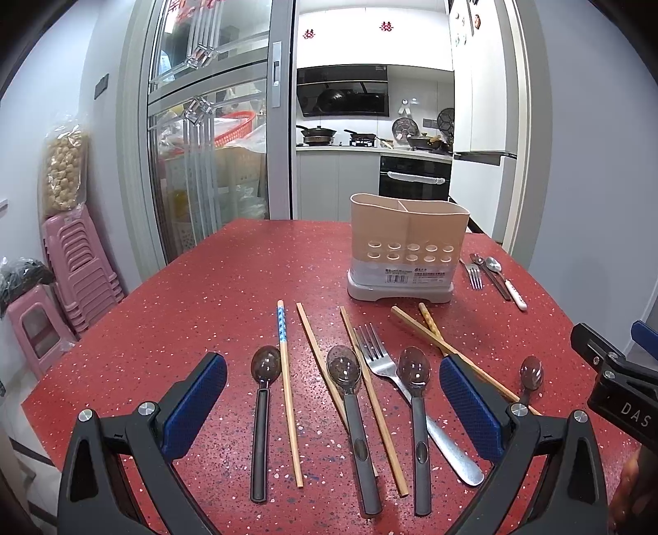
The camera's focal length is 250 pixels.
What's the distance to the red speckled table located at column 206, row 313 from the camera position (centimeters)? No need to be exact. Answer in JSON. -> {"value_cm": 31}
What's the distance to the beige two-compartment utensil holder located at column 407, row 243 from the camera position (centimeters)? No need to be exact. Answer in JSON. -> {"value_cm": 30}
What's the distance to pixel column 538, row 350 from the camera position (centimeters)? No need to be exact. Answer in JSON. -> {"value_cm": 24}
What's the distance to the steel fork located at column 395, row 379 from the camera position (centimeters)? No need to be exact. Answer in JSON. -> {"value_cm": 22}
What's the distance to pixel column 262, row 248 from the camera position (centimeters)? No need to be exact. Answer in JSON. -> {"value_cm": 51}
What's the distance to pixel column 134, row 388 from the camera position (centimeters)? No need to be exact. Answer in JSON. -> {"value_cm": 19}
